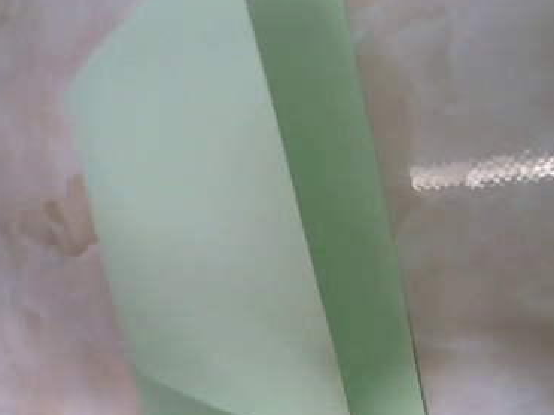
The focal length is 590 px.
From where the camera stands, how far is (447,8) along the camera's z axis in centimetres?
11.0

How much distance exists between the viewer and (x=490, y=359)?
0.11 metres

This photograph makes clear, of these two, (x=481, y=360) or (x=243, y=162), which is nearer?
(x=481, y=360)

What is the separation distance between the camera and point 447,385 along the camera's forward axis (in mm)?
117

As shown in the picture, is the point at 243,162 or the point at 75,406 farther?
the point at 75,406

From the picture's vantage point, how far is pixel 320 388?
0.13 metres

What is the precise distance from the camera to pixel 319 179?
130 millimetres

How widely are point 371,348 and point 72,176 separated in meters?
0.11

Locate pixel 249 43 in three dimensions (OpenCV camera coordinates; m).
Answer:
(-0.006, -0.037, 0.136)

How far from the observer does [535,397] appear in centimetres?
10.7

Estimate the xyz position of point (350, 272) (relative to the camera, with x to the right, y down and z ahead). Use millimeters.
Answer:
(16, 14, 127)

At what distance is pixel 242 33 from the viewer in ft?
0.45

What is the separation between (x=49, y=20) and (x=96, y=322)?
0.320 feet

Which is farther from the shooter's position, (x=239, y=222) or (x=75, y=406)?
(x=75, y=406)

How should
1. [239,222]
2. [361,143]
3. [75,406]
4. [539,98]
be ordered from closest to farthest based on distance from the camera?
[539,98] → [361,143] → [239,222] → [75,406]

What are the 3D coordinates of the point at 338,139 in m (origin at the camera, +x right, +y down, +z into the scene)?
(0.013, -0.014, 0.126)

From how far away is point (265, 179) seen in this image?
13.8 centimetres

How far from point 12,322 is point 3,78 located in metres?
0.09

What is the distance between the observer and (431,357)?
0.388 ft

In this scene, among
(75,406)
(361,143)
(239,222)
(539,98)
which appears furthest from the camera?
(75,406)

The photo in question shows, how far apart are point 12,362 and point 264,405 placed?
0.13 meters

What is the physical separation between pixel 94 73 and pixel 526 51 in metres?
0.12

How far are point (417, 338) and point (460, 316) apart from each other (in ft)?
0.03
